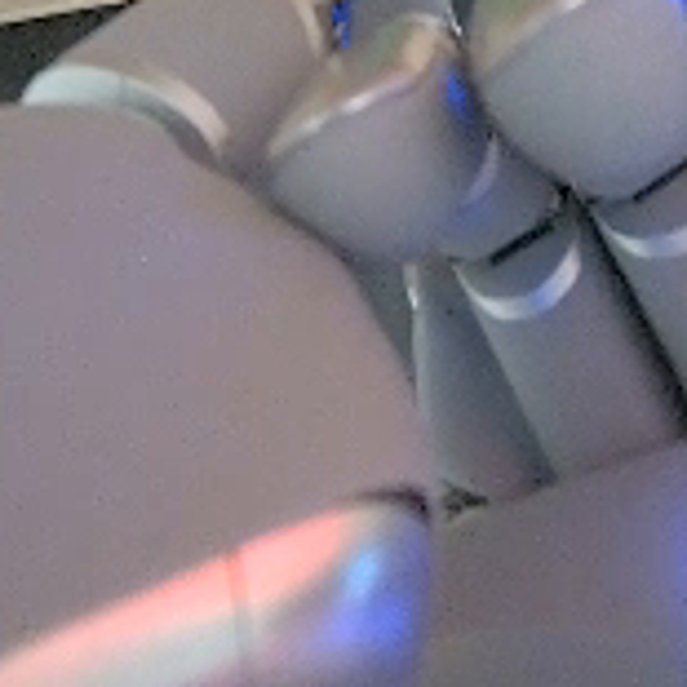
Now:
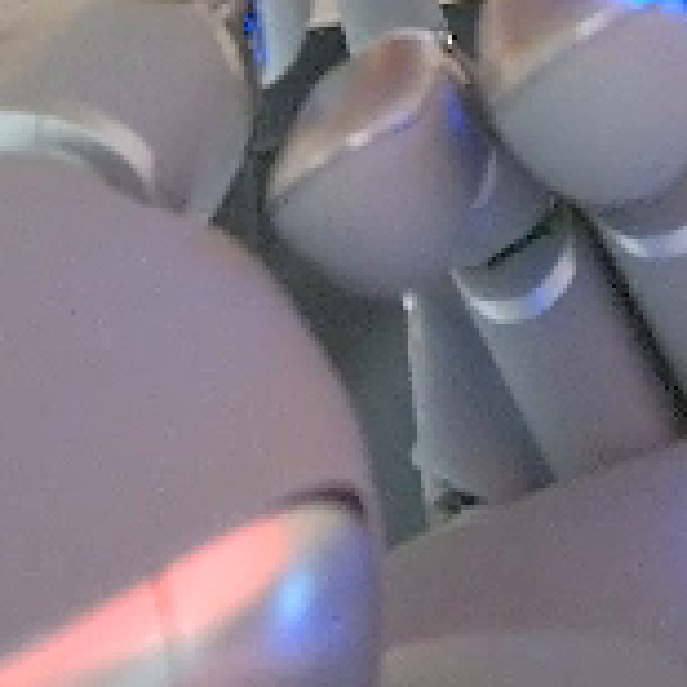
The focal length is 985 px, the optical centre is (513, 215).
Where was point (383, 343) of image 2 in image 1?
hidden
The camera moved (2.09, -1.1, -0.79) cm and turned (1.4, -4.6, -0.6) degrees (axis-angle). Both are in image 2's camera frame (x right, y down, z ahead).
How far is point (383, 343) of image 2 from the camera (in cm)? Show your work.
Same point in image 1: hidden, so can't triangulate
Depth ≈ 56.1 cm
